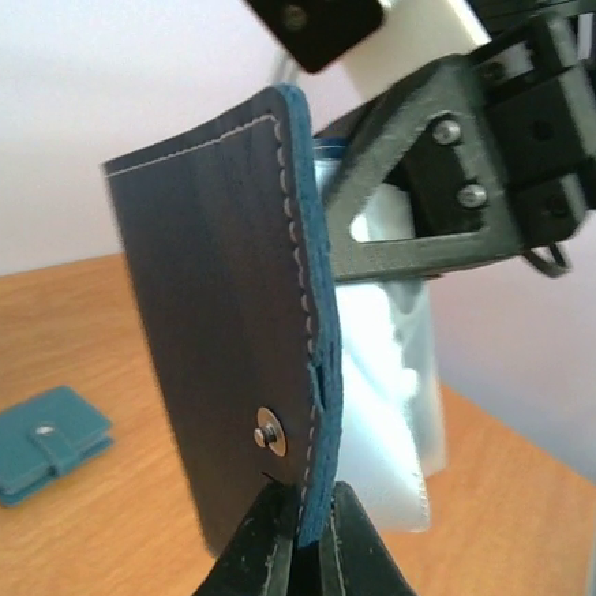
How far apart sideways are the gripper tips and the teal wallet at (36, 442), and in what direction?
left by 21.7 centimeters
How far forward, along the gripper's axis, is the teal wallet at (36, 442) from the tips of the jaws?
26.3 centimeters
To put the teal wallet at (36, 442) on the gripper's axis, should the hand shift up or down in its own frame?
down
